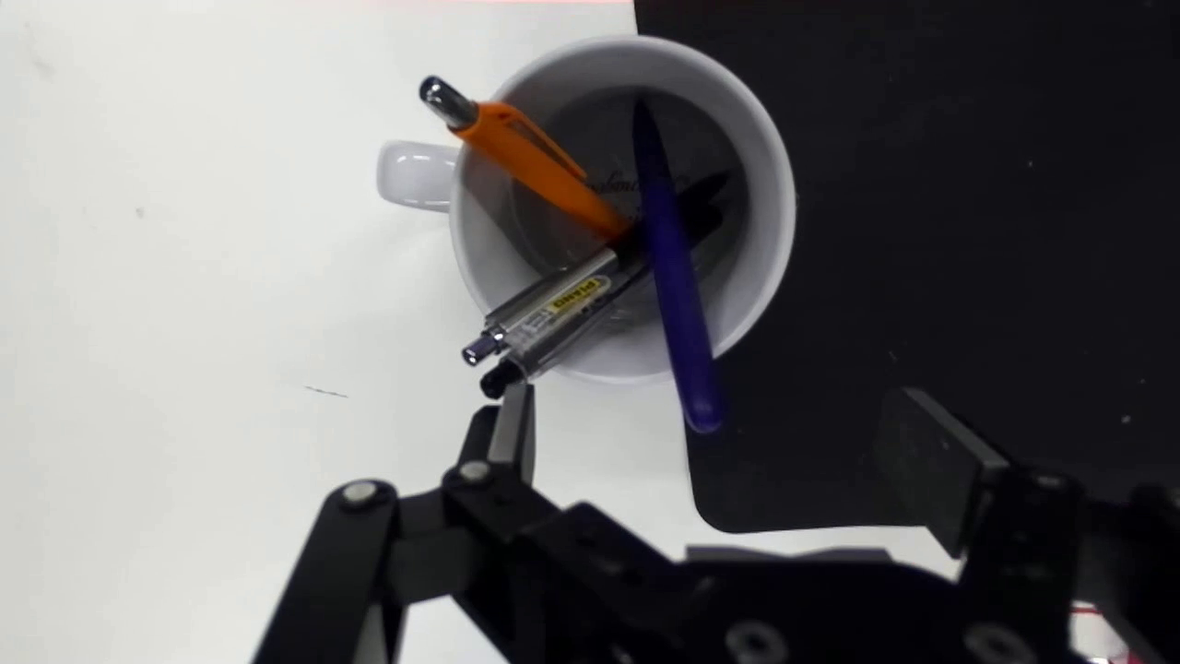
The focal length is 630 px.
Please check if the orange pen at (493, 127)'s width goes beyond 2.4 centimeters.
no
